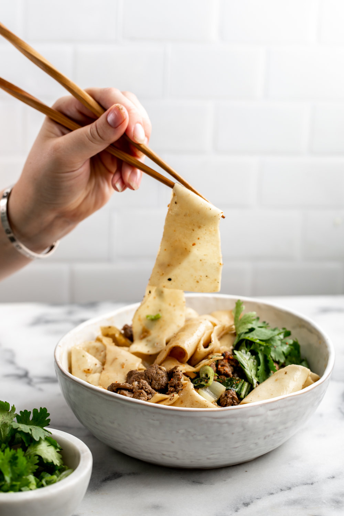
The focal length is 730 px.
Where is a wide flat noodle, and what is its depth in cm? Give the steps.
Location: (190, 245)
Opposite edges: (187, 289), (192, 192)
Apparent span = sqrt((192 - 187)^2 + (289 - 192)^2) = 97 px
Physical span ≈ 6.7 cm
Distance from the camera = focal length * physical span / apparent span = 730 * 6.7 / 97 = 50.4 cm
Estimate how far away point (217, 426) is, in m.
0.404
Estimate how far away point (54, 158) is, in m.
0.603
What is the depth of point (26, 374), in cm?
57.1
